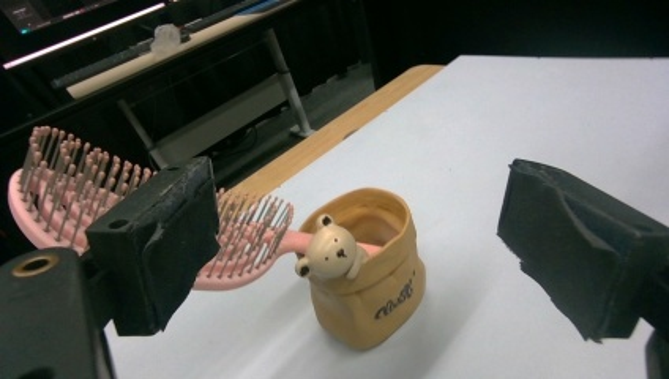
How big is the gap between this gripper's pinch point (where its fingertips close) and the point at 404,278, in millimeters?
122

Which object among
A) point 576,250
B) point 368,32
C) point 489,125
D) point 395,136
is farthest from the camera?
point 368,32

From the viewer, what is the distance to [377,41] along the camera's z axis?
142.6cm

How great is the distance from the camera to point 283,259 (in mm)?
324

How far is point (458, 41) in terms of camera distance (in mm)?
1325

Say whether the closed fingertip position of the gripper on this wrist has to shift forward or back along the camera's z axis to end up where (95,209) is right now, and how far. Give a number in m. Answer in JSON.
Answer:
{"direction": "forward", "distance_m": 0.032}

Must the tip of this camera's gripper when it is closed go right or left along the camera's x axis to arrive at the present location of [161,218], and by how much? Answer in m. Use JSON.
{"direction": "left", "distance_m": 0.047}

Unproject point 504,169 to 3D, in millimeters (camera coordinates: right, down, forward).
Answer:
(166, -20, 334)

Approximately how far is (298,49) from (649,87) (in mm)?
2122

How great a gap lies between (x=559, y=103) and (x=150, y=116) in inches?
61.89

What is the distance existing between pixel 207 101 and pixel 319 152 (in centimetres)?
141.6

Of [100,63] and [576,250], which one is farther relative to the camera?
[100,63]

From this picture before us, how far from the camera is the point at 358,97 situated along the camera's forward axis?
2.201 meters

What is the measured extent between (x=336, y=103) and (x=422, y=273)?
206.9cm

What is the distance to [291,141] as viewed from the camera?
2010mm

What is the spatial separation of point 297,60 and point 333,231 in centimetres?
227.4

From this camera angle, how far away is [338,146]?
1.519ft

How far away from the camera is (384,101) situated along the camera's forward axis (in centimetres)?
57.7

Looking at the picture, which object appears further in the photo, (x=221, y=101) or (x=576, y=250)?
(x=221, y=101)

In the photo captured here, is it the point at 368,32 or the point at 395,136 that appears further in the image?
the point at 368,32

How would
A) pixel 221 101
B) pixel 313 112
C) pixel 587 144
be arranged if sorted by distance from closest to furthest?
pixel 587 144 < pixel 221 101 < pixel 313 112

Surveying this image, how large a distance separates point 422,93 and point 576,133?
8.84 inches

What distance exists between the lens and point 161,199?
0.075m

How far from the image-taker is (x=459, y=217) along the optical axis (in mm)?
303

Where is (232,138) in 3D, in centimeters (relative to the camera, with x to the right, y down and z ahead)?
(-62.9, -32.0, 211.5)

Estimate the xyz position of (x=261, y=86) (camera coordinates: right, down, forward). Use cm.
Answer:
(-38.4, -54.3, 179.1)

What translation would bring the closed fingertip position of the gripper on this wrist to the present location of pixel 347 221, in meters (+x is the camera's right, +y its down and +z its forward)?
(0.000, 0.021, 0.140)
